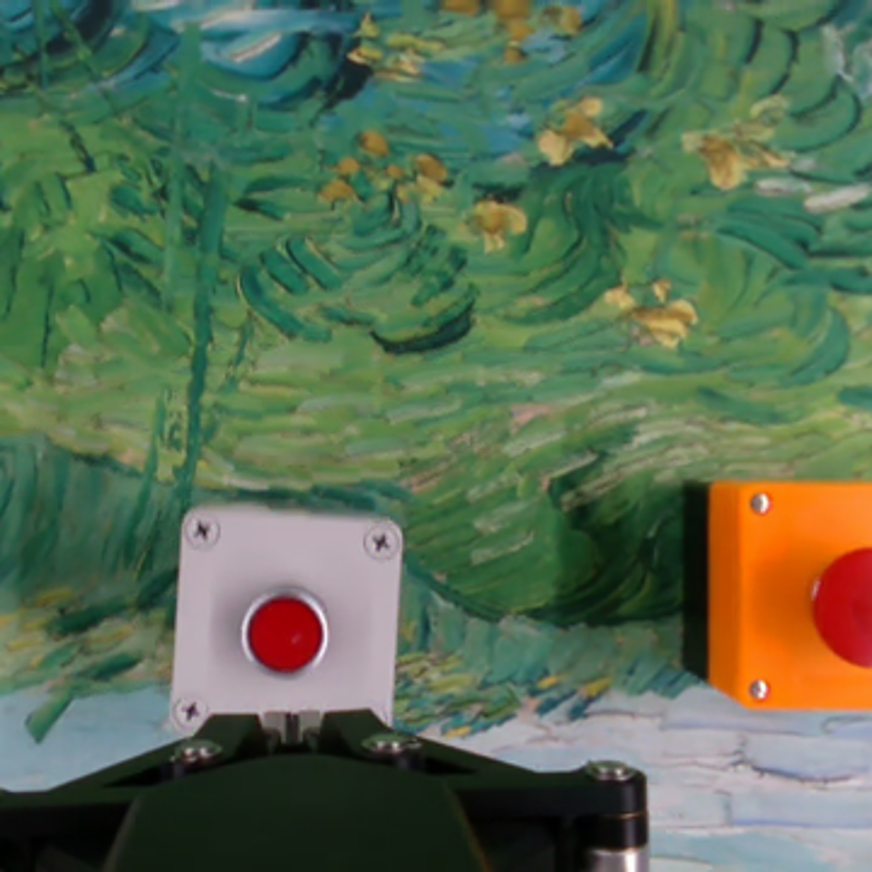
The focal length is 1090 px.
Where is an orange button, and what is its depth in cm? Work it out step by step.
Location: (829, 594)
Edge pixels: (829, 483), (829, 708)
Size in the image = 708 - 483 = 225 px
True size ≈ 7.8 cm
Depth = focal length · true size / size in the image = 1090 · 7.8 / 225 = 37.8 cm
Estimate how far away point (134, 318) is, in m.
0.446
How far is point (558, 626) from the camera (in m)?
0.444
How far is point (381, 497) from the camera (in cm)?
44.5
